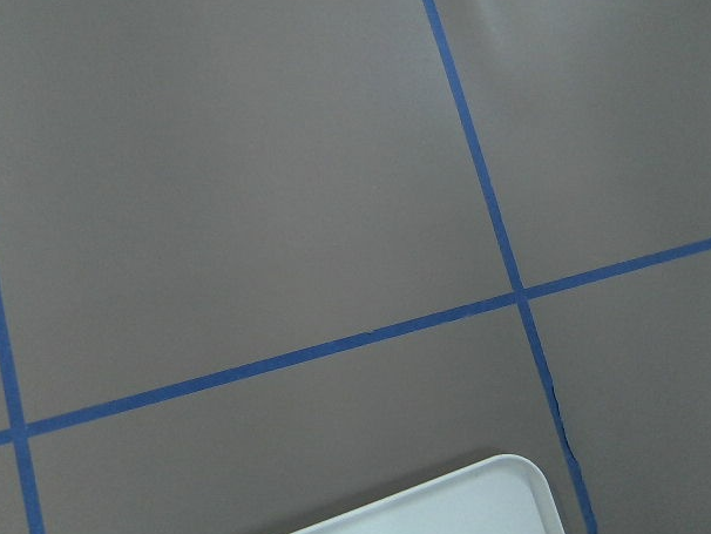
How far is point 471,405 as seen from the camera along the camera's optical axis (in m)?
0.441

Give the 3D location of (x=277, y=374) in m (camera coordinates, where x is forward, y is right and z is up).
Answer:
(0.427, -0.061, -0.084)

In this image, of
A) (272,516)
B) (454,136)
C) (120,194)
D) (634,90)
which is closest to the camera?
(272,516)

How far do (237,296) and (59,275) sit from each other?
0.135 meters

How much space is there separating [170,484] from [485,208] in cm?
33.4

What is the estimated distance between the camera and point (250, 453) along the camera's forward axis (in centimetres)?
41.4

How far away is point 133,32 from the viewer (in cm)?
46.2

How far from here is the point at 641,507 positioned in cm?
44.3

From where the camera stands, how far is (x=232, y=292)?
43.4 centimetres

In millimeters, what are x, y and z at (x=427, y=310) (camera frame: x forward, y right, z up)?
(451, 60, -36)

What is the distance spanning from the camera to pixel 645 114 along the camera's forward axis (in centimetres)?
51.0

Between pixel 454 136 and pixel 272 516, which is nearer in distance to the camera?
pixel 272 516

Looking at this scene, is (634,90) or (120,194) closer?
(120,194)

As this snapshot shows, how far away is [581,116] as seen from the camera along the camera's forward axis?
501 mm

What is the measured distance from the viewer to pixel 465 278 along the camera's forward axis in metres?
0.460

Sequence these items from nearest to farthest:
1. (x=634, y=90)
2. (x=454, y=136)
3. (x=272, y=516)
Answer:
(x=272, y=516), (x=454, y=136), (x=634, y=90)

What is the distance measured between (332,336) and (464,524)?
178mm

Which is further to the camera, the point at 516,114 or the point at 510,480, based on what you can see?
the point at 516,114

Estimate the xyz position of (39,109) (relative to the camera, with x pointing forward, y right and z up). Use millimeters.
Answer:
(441, -254, 126)

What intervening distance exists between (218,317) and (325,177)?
0.144m

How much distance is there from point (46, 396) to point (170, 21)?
1.046 feet

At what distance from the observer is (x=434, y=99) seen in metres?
0.486

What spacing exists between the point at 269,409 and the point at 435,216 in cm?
20.9
